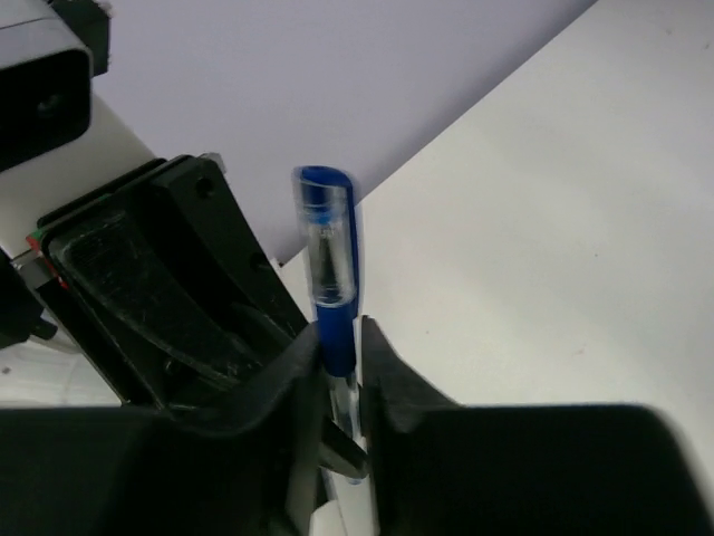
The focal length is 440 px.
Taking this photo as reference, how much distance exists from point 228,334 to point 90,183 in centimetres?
6.9

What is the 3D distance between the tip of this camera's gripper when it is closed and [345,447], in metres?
0.04

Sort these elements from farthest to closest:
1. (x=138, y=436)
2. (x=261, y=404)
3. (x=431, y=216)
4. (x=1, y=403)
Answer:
(x=431, y=216) → (x=1, y=403) → (x=261, y=404) → (x=138, y=436)

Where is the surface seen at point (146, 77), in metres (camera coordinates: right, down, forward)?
(-0.240, -0.218, 0.492)

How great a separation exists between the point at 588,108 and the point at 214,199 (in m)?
0.48

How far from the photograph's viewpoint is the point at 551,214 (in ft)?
1.47

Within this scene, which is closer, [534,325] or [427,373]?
[534,325]

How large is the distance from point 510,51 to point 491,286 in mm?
356

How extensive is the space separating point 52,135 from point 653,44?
23.10 inches

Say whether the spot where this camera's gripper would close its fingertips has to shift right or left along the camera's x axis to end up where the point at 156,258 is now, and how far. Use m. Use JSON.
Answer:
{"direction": "left", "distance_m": 0.061}

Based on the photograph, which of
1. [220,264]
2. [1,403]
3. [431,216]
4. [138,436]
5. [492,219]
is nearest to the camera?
[138,436]

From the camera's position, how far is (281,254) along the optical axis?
70.0 centimetres

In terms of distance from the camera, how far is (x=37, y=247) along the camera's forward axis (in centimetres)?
13.4

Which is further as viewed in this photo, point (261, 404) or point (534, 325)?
point (534, 325)

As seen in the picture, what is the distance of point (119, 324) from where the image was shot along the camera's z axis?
0.14m

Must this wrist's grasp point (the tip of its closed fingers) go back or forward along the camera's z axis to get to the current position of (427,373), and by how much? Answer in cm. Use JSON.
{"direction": "forward", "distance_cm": 29.2}

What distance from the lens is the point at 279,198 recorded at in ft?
2.09

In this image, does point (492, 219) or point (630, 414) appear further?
point (492, 219)

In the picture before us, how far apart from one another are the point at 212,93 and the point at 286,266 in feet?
0.88

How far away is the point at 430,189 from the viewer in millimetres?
577

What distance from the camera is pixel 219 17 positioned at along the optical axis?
0.48 meters

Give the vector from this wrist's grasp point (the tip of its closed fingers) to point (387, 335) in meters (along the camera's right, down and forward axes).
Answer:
(0.037, 0.053, 0.346)

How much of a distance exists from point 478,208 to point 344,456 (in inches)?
16.23

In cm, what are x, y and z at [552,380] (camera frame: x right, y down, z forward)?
(16.2, 9.1, 36.6)

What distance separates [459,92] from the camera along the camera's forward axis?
0.61 meters

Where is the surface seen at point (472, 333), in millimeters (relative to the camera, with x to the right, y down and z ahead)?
(111, 61, 434)

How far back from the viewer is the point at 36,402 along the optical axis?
1.275 feet
